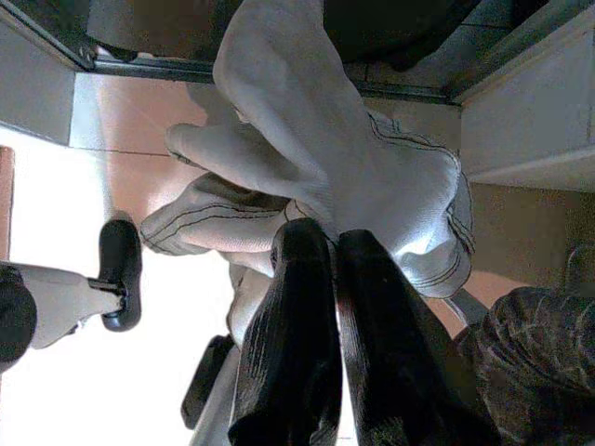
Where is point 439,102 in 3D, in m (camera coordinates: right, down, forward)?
(0.253, -0.207, 0.667)

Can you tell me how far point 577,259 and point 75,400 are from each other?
94.1 centimetres

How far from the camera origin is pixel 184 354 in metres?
0.663

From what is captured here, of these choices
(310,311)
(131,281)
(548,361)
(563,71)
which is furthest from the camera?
(131,281)

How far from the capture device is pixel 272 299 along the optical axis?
0.068 meters

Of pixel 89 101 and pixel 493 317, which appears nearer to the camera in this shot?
pixel 493 317

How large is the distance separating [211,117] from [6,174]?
1.204ft

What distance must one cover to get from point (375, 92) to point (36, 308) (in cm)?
58.8

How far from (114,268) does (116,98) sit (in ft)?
0.956

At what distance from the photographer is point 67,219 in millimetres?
651

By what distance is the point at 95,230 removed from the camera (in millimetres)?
653

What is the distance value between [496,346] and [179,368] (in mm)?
558

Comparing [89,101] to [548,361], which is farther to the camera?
[89,101]

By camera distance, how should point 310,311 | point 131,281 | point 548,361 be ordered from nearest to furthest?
point 310,311, point 548,361, point 131,281

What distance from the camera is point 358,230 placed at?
0.093 meters

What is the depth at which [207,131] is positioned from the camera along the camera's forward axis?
142mm

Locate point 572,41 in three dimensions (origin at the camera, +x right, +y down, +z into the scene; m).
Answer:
(0.306, -0.198, 0.417)

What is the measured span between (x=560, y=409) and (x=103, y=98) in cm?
72.5

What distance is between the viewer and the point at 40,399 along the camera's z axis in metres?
0.666

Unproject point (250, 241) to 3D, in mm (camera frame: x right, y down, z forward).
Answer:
(-16, 8, 128)

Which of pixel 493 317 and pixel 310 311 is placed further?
pixel 493 317

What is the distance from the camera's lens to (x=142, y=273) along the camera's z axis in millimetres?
661

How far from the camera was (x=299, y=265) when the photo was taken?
0.242 ft
